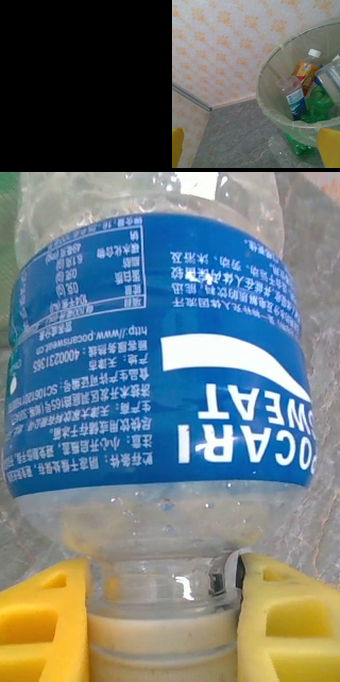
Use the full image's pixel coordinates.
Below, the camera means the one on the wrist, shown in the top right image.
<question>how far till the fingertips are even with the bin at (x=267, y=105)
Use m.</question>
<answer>0.176</answer>
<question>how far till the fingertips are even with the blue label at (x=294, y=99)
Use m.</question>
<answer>0.203</answer>
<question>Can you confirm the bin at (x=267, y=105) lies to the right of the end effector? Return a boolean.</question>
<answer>true</answer>
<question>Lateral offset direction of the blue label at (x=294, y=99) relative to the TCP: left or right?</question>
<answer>right</answer>
